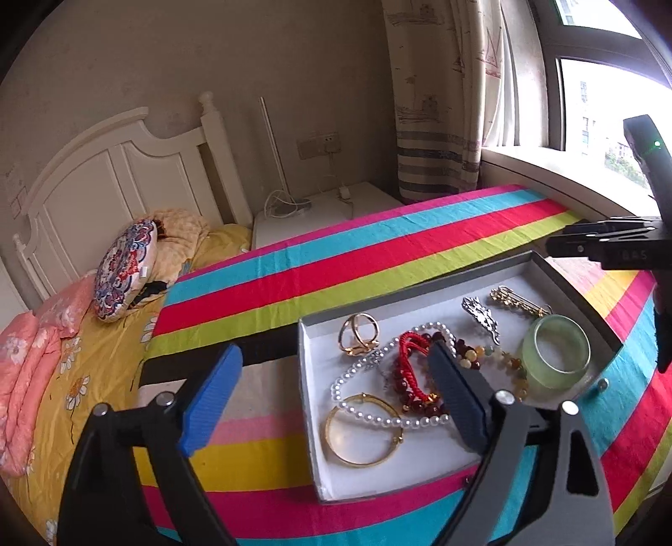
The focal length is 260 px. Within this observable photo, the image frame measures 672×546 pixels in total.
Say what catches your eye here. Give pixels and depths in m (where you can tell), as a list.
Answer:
- white nightstand [326, 209]: 0.906 m
- gold bangle [362, 433]
- striped cloth [378, 252]: 0.368 m
- gold brooch [518, 300]: 0.228 m
- pearl strand [378, 413]
- gold ring [358, 334]

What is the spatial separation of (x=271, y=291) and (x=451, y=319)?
0.228 m

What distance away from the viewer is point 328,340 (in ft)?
0.824

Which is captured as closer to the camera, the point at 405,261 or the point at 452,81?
the point at 405,261

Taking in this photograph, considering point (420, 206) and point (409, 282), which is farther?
point (420, 206)

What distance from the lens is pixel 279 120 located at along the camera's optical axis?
0.865 m

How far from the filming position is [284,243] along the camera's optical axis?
442 mm

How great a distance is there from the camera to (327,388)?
0.209m

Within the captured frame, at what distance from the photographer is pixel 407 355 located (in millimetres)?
214

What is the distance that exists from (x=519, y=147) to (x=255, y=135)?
3.137 feet

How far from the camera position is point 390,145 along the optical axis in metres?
1.032

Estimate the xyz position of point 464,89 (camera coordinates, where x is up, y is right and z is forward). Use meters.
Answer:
(0.493, 0.341, 0.485)

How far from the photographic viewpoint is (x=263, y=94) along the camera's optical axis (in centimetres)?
78.8

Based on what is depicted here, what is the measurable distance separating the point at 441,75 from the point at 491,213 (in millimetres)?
546

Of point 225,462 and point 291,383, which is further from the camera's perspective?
point 291,383

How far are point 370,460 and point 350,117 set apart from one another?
43.54 inches

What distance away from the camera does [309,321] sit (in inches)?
9.78

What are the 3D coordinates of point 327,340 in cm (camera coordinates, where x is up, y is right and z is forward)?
(-6.3, -0.7, 25.2)
